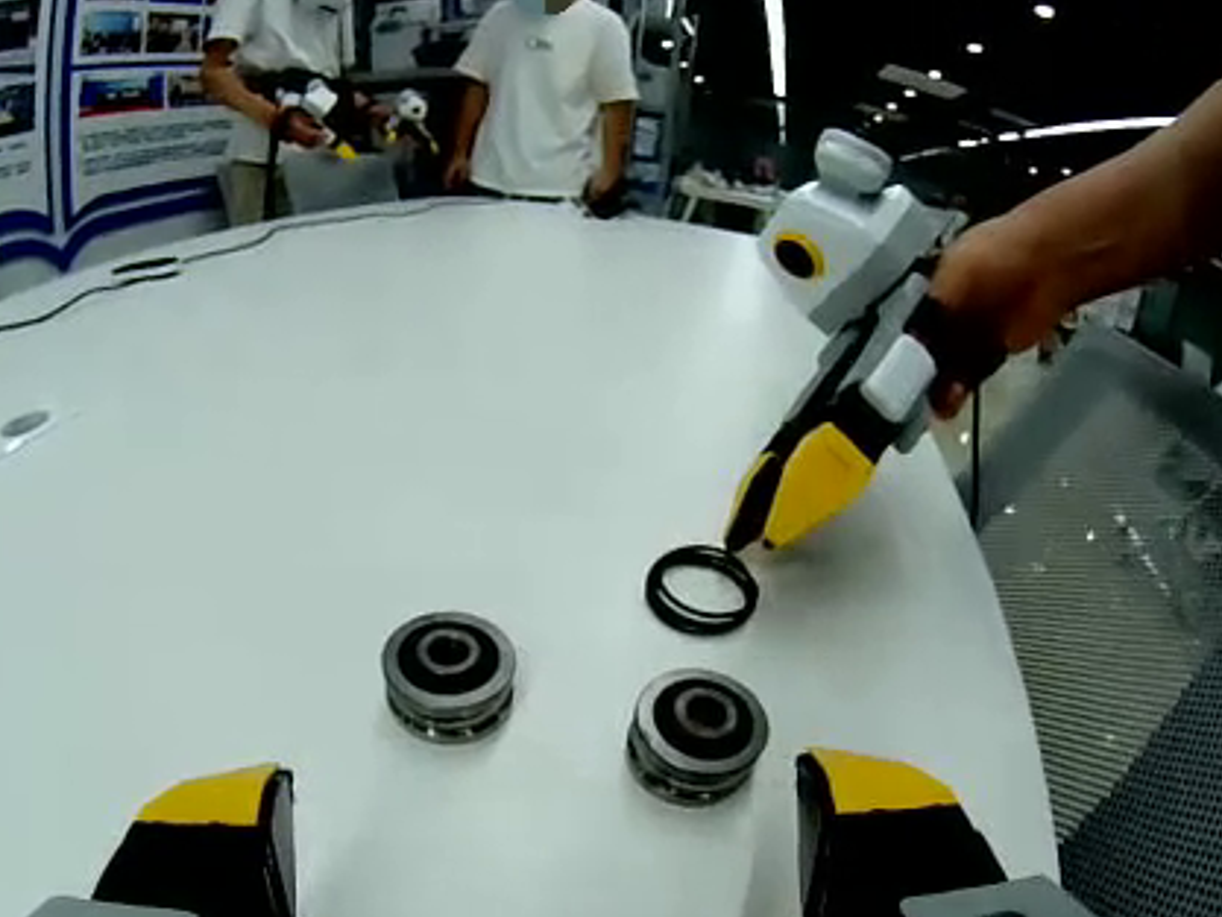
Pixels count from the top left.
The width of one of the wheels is 3.9cm.
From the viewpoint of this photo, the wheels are 17.6cm away.
